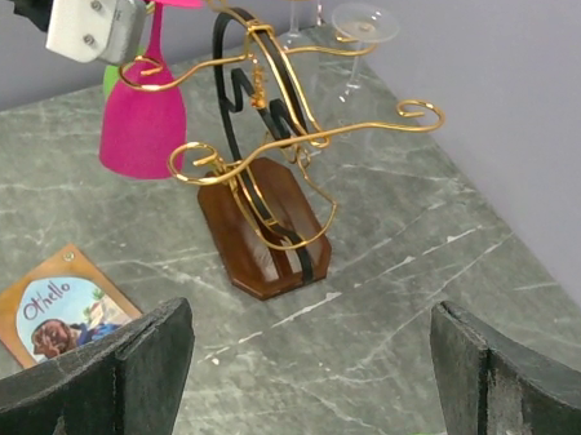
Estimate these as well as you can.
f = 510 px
The real-world distance between the spot at pixel (x=98, y=181) and the spot at pixel (x=567, y=269) is approximately 652 mm.
The image puts the spot at pixel (x=98, y=181) at a depth of 738 mm.
The distance from the camera to the spot at pixel (x=567, y=269) is 640 mm.
Seen from the camera, the spot at pixel (x=190, y=336) lies at a depth of 147 mm.
The distance separating the spot at pixel (x=172, y=10) and the spot at pixel (x=190, y=336) is roughly 818 mm.
Seen from the camera, the spot at pixel (x=382, y=359) lies at a depth of 593 mm.
The camera is separated from the spot at pixel (x=172, y=10) by 859 mm.
